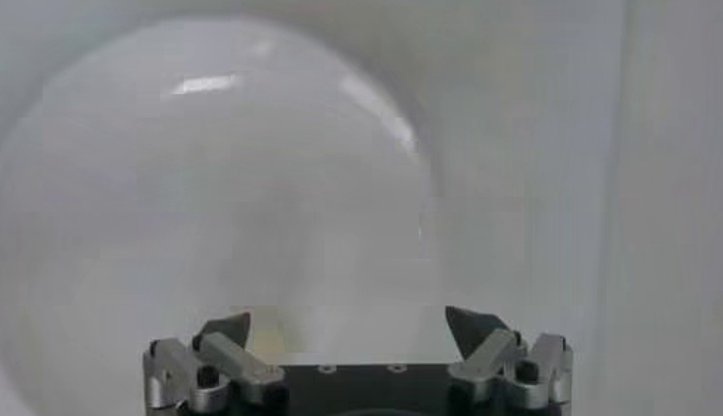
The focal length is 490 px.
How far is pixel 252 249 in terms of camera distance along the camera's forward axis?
34.7cm

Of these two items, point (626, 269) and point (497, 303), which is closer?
point (497, 303)

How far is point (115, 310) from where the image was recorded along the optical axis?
1.021 ft

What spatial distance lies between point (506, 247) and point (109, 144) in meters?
0.330

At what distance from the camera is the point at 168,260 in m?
0.324

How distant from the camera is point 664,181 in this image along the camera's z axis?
500 mm

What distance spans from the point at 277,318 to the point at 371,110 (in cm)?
16.7

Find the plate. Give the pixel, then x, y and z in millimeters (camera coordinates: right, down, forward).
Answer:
[150, 225], at (-143, 12, 318)

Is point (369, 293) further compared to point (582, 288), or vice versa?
point (582, 288)

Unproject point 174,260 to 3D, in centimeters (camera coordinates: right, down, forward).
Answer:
(-12.9, 3.6, 32.5)

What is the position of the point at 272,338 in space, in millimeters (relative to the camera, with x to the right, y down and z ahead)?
(-66, 96, 354)

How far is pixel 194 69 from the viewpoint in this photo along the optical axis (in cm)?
31.5

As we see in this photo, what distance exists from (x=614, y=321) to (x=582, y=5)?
0.301 metres

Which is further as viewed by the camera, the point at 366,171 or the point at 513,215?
the point at 513,215

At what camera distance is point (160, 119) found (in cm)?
31.6

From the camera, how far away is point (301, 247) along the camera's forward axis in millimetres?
361

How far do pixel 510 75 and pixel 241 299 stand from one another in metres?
0.297

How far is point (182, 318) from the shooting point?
1.078 ft
